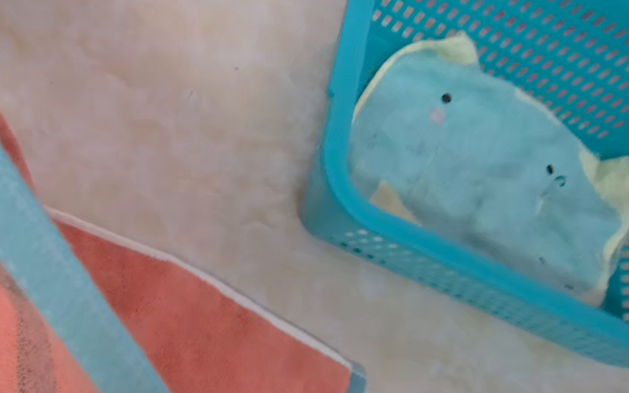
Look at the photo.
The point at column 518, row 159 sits 0.44 meters from the camera.
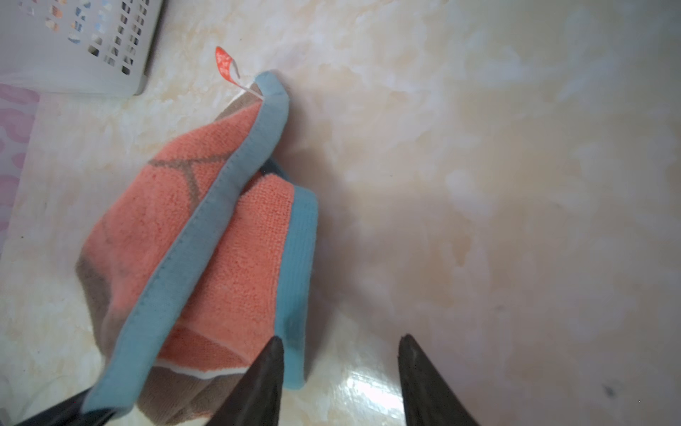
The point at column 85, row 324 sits 0.26 meters from the camera.
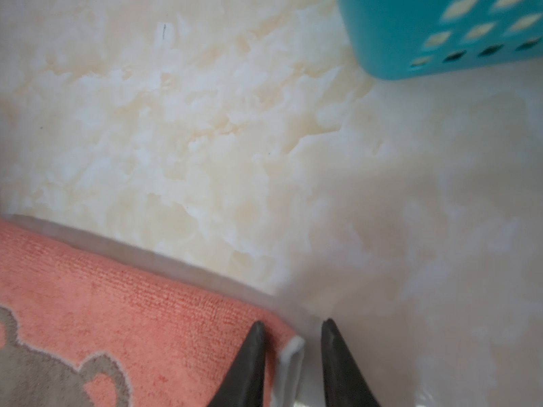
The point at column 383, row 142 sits 0.09 meters from the camera.
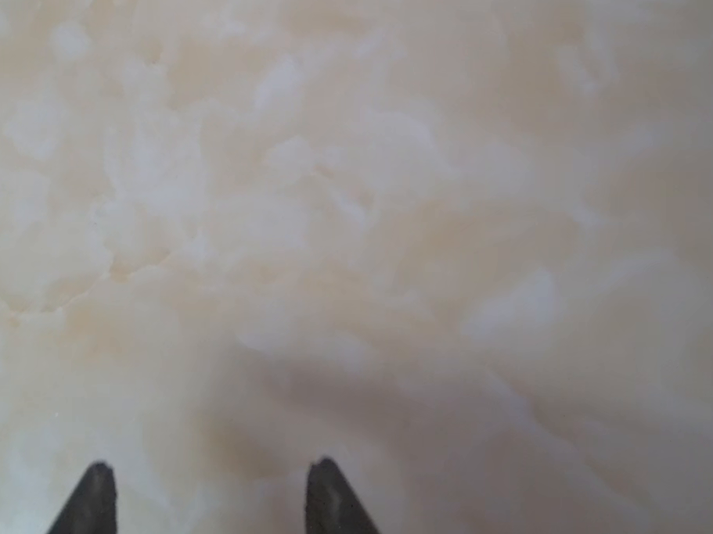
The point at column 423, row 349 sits 0.14 meters from the camera.
